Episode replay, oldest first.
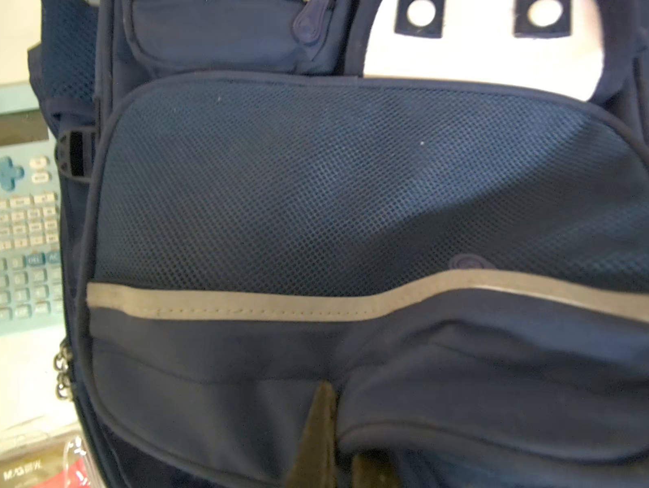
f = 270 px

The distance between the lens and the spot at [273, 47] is 12.5 cm.
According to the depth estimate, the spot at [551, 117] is 9.5 cm from the camera.
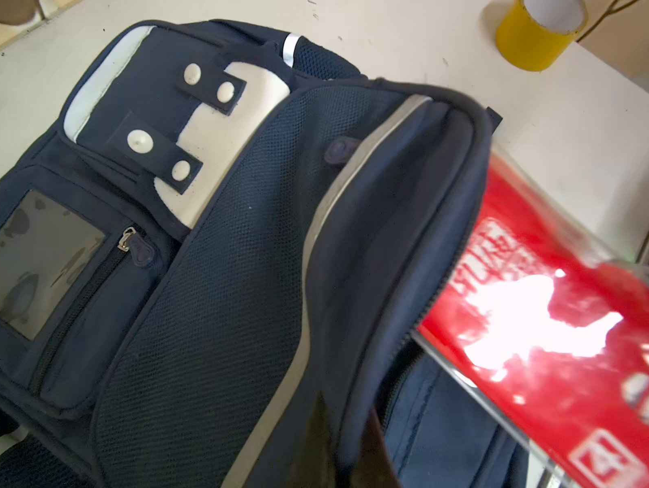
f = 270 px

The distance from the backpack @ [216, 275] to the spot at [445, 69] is 36.6 cm.
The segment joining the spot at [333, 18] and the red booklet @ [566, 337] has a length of 41.6 cm.
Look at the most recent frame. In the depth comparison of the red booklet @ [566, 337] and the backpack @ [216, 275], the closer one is the red booklet.
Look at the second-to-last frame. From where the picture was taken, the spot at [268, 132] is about 11.6 cm away.
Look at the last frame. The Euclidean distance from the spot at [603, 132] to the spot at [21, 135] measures 68.3 cm.
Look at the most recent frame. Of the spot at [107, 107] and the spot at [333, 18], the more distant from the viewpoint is the spot at [333, 18].
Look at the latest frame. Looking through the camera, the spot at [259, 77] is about 19.0 cm away.
